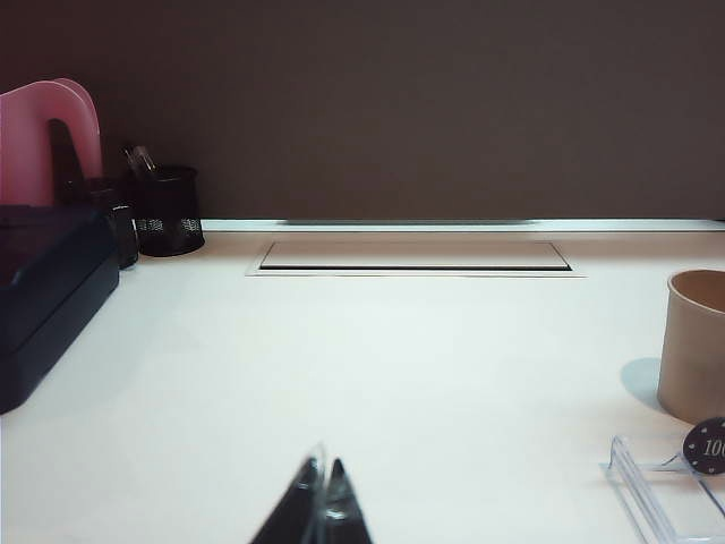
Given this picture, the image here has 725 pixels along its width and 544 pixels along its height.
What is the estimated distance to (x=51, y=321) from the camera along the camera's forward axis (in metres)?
0.42

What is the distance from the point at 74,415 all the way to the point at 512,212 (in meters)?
0.55

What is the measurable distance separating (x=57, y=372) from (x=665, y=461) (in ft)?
1.50

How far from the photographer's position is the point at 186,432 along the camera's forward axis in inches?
14.13

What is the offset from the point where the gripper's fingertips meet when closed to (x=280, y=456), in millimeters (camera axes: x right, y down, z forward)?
(-51, 82, 242)

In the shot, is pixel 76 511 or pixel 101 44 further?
pixel 101 44

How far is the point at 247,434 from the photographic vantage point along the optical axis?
0.36 metres

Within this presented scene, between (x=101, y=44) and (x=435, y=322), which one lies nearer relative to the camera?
(x=435, y=322)

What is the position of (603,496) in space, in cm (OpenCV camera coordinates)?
(13.5, 13.1, 30.3)

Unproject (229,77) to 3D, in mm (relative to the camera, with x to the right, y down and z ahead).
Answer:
(-175, -240, 633)

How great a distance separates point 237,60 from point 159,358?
377mm

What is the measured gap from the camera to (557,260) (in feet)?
2.08

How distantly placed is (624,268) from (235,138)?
0.51m

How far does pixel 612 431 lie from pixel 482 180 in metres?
0.40

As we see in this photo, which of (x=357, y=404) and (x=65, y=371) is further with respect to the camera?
(x=65, y=371)

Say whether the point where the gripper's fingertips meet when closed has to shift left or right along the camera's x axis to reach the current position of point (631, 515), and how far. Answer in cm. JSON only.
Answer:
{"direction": "right", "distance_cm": 15.5}

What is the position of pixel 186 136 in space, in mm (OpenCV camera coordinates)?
(-240, -177, 666)

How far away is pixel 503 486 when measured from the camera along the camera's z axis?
31.2 centimetres

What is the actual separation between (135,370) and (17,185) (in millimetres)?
292

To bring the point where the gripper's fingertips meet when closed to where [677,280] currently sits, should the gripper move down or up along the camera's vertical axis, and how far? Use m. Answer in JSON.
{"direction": "up", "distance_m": 0.033}

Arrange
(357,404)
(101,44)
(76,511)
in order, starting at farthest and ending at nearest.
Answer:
(101,44) → (357,404) → (76,511)

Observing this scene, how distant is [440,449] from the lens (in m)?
0.34

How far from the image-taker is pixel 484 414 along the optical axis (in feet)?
1.22

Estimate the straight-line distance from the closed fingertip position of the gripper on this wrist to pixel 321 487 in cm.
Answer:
23.4

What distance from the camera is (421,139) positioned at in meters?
0.66

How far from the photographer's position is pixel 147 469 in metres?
0.33

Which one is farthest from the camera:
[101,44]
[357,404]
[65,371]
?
[101,44]
